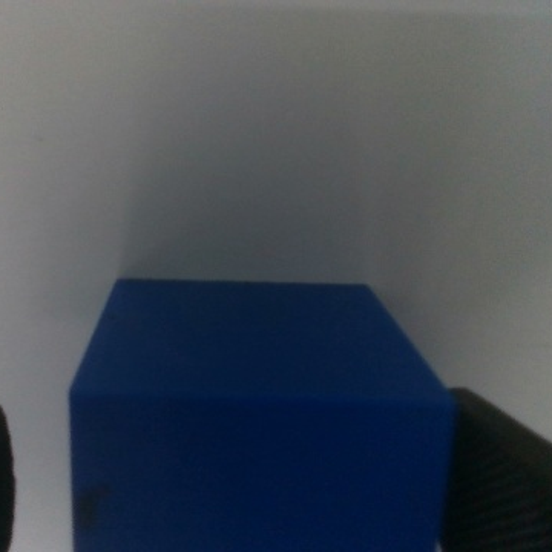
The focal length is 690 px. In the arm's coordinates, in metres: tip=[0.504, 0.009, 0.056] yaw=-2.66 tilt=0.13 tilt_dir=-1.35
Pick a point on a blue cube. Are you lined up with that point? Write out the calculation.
Blue cube: at (261, 407)
Where the gripper would land: (225, 457)
Error right in the image ≈ 0.006 m
Error up in the image ≈ 0.015 m
Image right, in the arm's axes = (cos(yaw), sin(yaw)) = (cos(-2.66), sin(-2.66)) = (-0.886, -0.463)
Image up, in the arm's axes = (-sin(yaw), cos(yaw)) = (0.463, -0.886)
Move = error right * image right + error up * image up = 0.006 * (-0.886, -0.463) + 0.015 * (0.463, -0.886) = (0.002, -0.016) m
New position = tip + move = (0.504, 0.009) + (0.002, -0.016) = (0.506, -0.007) m
Distance to move = sqrt(0.002^2 + (-0.016)^2) = 0.016 m
Lined up (within 0.02 m)? 0.016 < 0.02, so yes
